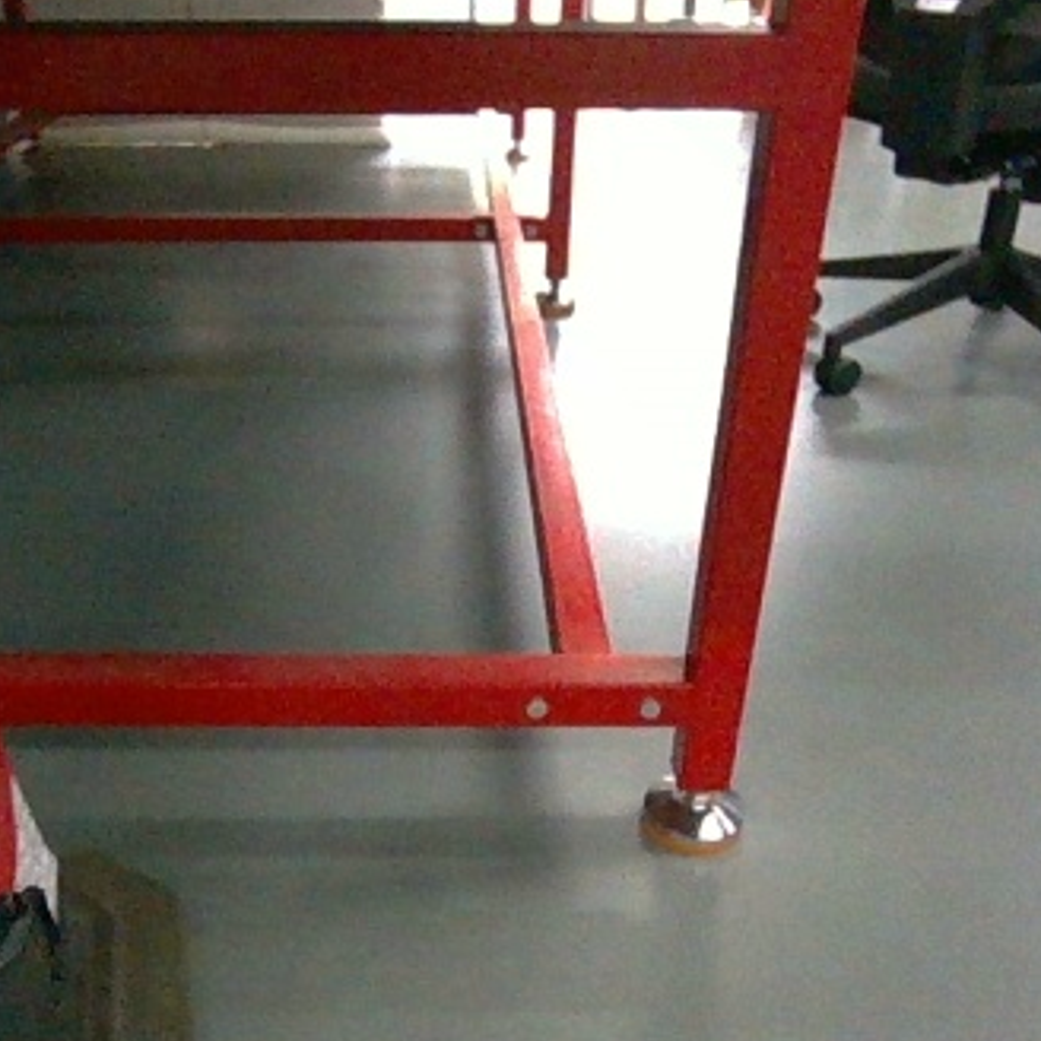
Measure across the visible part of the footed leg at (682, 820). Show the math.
Physical size ≈ 7.5 cm
Opposite edges: (641, 808), (738, 838)
Apparent size = √((738 − 641)² + (838 − 808)²) = 102 px
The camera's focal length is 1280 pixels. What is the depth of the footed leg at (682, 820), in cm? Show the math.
Depth = focal length × physical size / apparent size = 1280 × 7.5 / 102 = 94.1 cm
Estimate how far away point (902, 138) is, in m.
1.615
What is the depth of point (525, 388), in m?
1.380
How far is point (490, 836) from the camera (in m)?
0.975
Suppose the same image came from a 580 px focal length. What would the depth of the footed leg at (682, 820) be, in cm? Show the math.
Depth = focal length × physical size / apparent size = 580 × 7.5 / 102 = 42.6 cm
